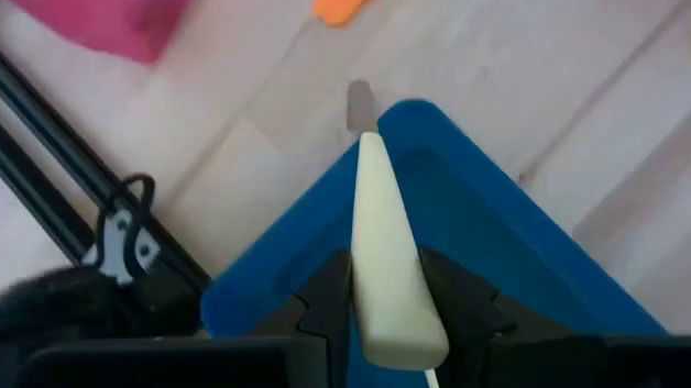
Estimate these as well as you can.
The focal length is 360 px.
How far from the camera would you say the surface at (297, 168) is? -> 28.6 cm.
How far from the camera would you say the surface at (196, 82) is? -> 31.5 cm.
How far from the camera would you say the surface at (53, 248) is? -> 35.6 cm.
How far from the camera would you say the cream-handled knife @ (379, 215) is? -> 10.8 cm.
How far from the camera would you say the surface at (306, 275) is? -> 28.0 cm.
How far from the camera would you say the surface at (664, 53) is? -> 21.3 cm.
